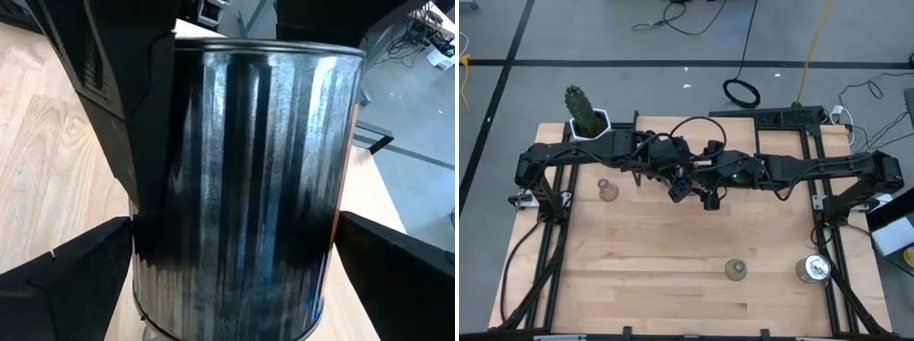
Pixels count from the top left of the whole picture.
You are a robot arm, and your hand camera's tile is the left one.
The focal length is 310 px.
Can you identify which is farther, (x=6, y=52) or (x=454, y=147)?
(x=454, y=147)

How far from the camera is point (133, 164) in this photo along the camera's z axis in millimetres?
73

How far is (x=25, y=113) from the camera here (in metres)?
0.370

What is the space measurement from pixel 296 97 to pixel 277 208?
0.029m

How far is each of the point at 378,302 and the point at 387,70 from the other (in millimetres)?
4020

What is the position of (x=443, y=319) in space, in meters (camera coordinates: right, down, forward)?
(0.045, 0.031, 0.066)

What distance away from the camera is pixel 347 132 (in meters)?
0.088

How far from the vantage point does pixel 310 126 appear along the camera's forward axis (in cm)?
7.9

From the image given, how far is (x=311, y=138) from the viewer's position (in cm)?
8.0

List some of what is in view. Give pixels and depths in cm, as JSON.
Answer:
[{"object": "curved wall", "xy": [147, 236], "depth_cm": 9.3}]

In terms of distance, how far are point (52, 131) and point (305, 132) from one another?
0.385 m

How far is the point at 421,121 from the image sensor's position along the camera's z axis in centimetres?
310.4

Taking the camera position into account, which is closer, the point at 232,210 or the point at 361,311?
the point at 232,210

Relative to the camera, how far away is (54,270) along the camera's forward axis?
61mm

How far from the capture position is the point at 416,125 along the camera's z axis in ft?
9.876

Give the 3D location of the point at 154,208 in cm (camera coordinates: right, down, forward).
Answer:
(-2.1, 1.1, 8.6)

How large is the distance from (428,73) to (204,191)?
4883 millimetres

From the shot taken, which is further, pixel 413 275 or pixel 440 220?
pixel 440 220
